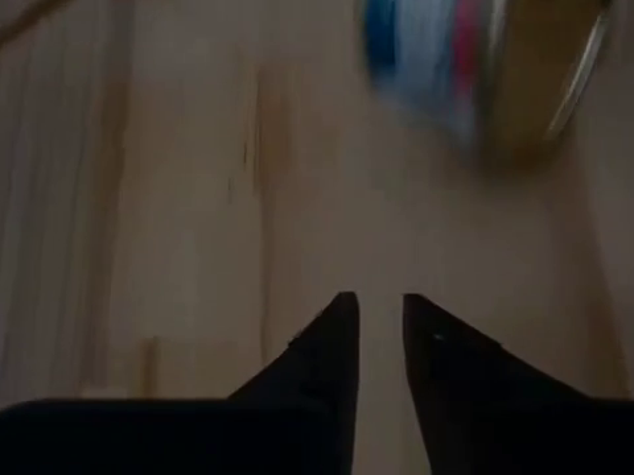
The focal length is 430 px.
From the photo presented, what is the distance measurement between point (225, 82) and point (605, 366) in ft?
0.733

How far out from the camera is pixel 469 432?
0.063 meters

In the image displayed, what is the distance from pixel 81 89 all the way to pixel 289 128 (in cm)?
20.6

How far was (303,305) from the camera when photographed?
18.7cm

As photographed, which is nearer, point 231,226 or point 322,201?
point 322,201

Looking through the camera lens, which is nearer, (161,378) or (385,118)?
(385,118)

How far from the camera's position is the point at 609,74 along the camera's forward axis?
0.458 ft

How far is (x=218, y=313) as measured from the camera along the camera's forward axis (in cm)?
21.1

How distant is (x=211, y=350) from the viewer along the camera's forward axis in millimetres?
208

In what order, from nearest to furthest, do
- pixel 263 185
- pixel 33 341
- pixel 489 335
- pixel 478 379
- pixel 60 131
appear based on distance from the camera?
pixel 478 379 → pixel 489 335 → pixel 263 185 → pixel 33 341 → pixel 60 131

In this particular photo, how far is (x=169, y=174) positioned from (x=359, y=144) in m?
0.122

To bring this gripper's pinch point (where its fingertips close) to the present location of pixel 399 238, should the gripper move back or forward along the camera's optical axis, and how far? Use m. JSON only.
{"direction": "forward", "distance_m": 0.061}

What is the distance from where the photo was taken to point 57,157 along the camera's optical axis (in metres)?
0.325

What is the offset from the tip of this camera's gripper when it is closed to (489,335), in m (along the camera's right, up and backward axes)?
(0.042, -0.014, -0.035)

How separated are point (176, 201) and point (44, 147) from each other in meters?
0.165

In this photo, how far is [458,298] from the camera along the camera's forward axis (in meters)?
0.152

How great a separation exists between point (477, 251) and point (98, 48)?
316 mm

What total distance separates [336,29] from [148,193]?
0.142 m

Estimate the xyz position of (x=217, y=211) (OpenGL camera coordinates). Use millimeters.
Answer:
(-51, 13, -226)

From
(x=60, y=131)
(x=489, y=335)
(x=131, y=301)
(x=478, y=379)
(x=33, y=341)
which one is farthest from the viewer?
(x=60, y=131)

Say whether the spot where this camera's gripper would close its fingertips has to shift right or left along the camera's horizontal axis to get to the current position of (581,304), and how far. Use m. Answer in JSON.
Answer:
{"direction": "right", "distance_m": 0.067}

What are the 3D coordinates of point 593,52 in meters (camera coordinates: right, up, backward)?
(0.097, 0.065, -0.143)

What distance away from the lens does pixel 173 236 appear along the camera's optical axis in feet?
0.786

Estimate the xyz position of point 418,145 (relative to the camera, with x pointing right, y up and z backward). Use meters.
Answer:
(0.041, 0.038, -0.173)

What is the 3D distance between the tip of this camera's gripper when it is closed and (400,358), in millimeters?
58

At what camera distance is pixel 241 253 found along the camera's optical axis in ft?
0.694

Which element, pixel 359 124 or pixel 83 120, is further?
pixel 83 120
